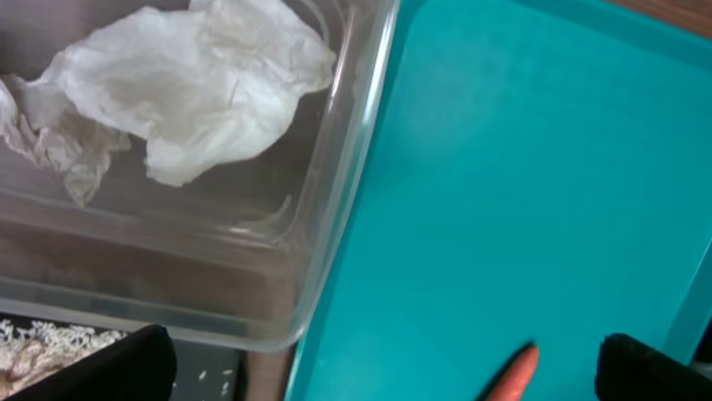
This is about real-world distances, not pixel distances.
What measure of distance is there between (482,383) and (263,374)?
0.164m

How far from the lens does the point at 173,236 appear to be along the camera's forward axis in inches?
11.40

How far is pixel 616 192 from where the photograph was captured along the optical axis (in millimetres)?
304

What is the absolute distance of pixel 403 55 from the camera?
0.269m

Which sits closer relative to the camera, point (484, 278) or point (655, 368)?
point (655, 368)

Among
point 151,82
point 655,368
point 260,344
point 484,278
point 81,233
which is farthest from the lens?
point 484,278

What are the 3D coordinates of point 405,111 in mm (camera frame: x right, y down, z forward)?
(32, -56, 279)

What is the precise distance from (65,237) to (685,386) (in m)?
0.318

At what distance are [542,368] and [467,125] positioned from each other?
7.96 inches

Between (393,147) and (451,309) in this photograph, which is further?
(451,309)

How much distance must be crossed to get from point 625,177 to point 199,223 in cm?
29.1

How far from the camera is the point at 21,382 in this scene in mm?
300

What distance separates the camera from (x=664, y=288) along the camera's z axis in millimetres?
328

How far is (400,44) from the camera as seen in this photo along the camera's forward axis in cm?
26.6

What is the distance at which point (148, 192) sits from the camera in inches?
11.04

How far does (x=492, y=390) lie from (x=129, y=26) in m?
0.334

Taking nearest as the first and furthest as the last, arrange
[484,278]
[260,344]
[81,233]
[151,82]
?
[260,344], [151,82], [81,233], [484,278]

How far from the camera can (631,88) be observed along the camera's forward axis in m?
0.284

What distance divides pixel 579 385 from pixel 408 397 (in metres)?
0.140

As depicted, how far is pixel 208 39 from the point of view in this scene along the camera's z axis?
0.235 metres

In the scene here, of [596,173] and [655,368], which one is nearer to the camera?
[655,368]

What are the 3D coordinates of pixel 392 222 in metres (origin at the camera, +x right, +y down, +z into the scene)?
(0.025, 0.015, 0.298)

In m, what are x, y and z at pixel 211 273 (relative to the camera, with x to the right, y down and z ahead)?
(-0.094, 0.047, 0.298)
